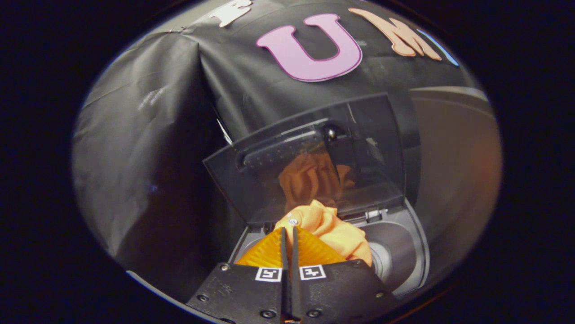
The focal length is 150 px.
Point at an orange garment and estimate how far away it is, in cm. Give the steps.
Location: (308, 177)
Opposite edges: (279, 184), (349, 175)
Span in the image = sqrt((349 - 279)^2 + (184 - 175)^2) = 71 px
Real span: about 11.4 cm
Distance from the camera = focal length * real span / span in the image = 150 * 11.4 / 71 = 24.1 cm
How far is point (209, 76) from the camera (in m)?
0.341
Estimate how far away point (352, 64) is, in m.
0.296
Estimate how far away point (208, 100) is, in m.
0.368
